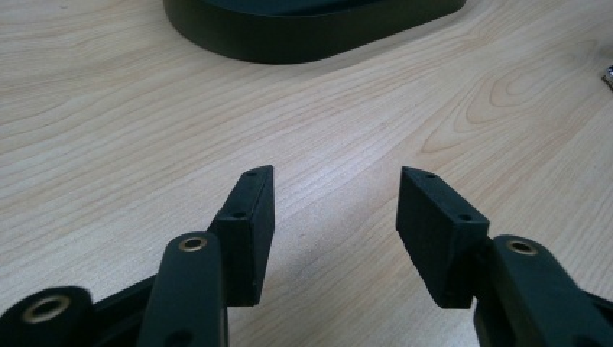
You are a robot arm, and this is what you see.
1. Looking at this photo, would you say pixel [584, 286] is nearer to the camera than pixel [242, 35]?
Yes
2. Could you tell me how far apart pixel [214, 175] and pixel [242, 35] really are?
4in
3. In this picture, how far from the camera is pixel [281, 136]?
6in
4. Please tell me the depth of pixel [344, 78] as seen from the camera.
8in
